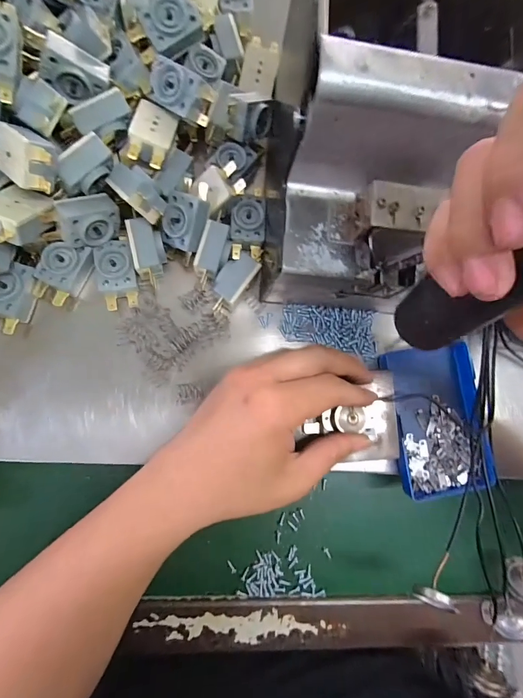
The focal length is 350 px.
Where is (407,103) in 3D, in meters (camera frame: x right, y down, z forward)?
(0.064, -0.107, 0.151)

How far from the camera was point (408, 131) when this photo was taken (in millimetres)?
165

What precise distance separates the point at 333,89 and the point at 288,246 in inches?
2.93

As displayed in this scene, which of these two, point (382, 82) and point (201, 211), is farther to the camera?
point (201, 211)

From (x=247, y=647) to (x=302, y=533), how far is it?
0.09 metres

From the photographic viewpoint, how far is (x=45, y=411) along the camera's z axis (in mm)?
242

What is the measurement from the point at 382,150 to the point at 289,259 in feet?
0.23

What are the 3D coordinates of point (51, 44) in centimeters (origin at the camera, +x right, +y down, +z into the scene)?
(-12.4, -17.9, 20.4)

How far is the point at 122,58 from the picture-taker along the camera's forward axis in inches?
9.12

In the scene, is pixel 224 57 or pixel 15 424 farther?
pixel 224 57

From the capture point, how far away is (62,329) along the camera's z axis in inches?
10.01

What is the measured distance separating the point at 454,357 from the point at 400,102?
20.6 centimetres

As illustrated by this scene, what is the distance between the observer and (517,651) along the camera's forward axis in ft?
2.60

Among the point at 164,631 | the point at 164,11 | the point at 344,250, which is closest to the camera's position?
the point at 344,250

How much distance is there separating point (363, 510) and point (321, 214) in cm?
23.6

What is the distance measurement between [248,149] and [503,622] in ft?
1.40

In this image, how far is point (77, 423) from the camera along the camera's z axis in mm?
243

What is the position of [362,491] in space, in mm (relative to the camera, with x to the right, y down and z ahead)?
(85, 120, 293)

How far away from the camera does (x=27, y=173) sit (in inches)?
7.66

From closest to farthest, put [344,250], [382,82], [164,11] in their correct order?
[382,82]
[344,250]
[164,11]

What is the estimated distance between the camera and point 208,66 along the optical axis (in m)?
0.25

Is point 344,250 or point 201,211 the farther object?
point 201,211

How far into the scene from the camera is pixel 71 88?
0.722 feet
